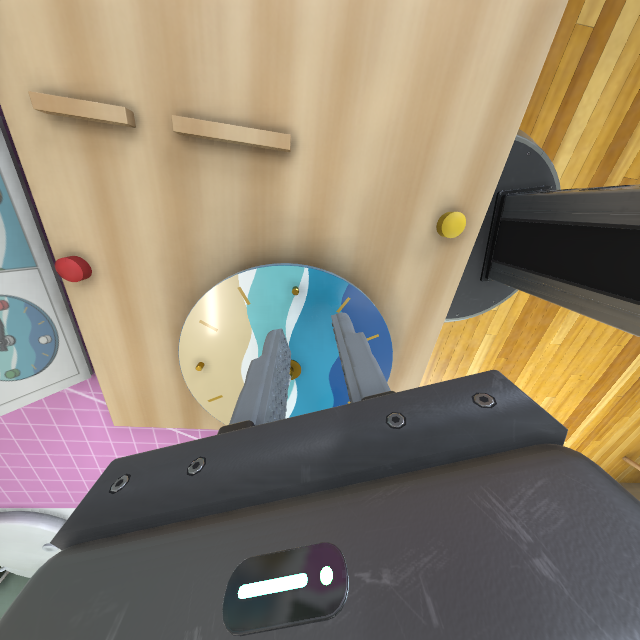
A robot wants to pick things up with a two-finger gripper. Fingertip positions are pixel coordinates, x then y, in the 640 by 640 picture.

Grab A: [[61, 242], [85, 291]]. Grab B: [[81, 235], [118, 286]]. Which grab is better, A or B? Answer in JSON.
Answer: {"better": "A", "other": "misses"}

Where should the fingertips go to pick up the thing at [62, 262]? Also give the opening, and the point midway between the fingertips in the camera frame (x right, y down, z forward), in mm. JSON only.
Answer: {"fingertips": [[57, 242], [93, 292]], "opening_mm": 39, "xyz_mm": [-183, -39, 177]}

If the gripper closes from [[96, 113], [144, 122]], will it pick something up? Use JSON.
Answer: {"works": false, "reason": "finger_hits_object"}

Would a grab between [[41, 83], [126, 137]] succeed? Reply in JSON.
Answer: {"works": false, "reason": "slips"}

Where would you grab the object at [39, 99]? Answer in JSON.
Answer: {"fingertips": [[80, 77], [96, 144]]}

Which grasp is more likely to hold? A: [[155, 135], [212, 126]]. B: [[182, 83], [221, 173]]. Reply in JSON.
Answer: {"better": "B", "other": "finger_hits_object"}

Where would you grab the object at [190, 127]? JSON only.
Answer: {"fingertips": [[235, 104], [236, 165]]}

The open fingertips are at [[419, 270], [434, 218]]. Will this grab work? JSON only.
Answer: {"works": false, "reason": "slips"}

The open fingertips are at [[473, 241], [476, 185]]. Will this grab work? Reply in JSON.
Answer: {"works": false, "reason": "misses"}

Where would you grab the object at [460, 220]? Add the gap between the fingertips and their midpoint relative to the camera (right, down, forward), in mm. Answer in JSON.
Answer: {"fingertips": [[440, 250], [458, 195]], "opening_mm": 39, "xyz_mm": [98, -72, 178]}

